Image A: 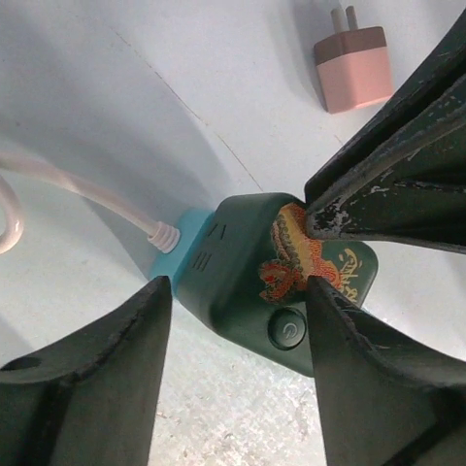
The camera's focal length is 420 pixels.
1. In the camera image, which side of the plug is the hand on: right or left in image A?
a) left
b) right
a
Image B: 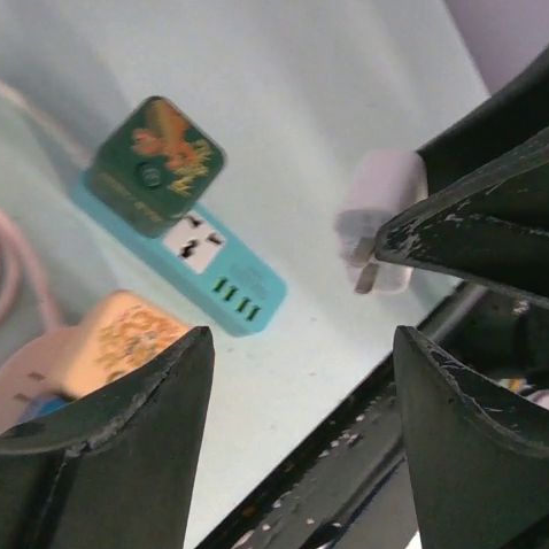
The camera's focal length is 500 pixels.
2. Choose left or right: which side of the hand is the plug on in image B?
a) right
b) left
a
